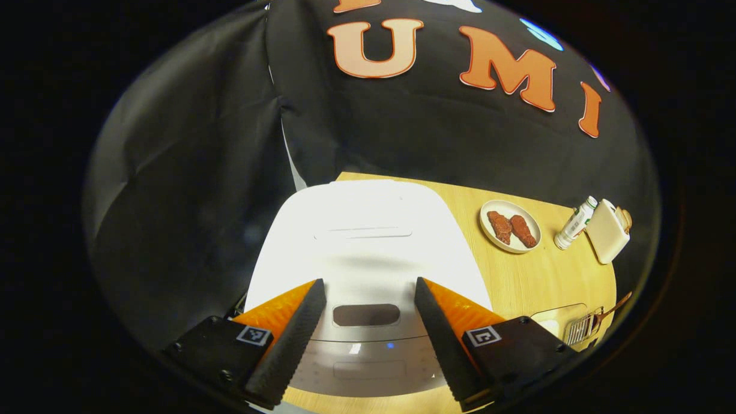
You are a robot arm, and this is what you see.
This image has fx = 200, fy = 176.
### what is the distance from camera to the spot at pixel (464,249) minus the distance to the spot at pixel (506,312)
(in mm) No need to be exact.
-42

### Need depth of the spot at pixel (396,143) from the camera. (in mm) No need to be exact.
674

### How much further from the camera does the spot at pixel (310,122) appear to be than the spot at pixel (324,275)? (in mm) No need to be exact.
542

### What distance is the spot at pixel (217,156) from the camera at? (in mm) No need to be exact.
477

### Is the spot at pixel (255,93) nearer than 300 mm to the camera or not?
No.

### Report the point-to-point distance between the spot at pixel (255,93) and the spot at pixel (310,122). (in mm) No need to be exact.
293

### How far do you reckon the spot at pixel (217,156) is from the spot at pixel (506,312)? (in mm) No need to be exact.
909

